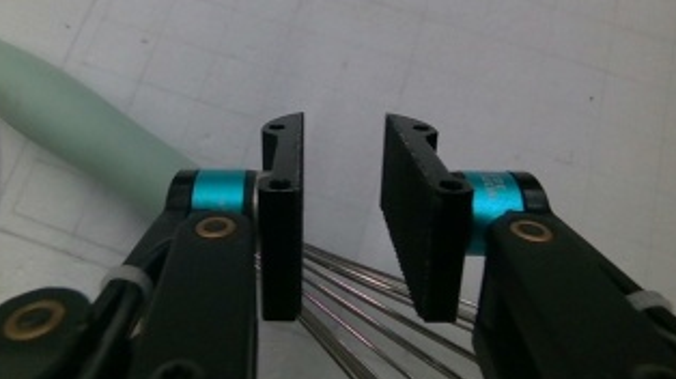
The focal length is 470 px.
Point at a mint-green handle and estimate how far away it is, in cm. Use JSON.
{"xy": [35, 95], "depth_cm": 15.4}
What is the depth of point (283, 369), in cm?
14.9
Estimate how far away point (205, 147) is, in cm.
16.9
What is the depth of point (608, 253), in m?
0.16
